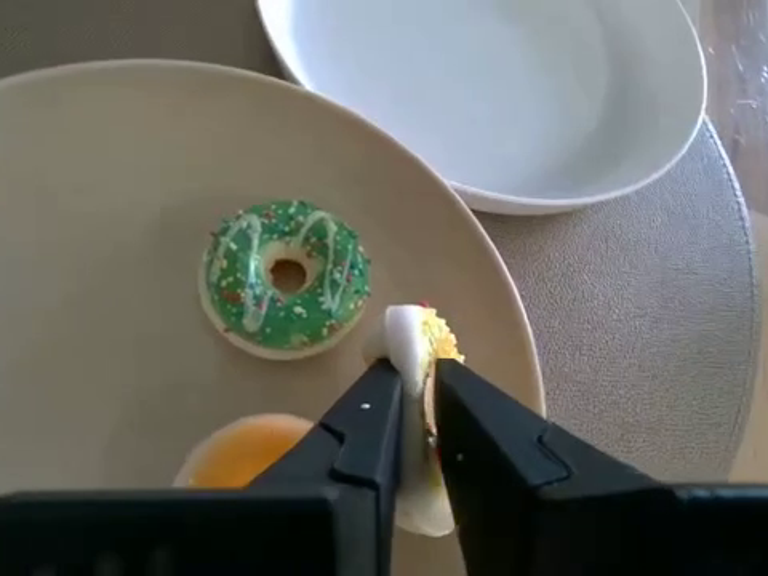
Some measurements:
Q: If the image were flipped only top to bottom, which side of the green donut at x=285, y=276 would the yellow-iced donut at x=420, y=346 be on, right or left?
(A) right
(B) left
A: A
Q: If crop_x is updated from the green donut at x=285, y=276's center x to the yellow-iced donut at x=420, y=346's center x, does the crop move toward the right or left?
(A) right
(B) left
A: A
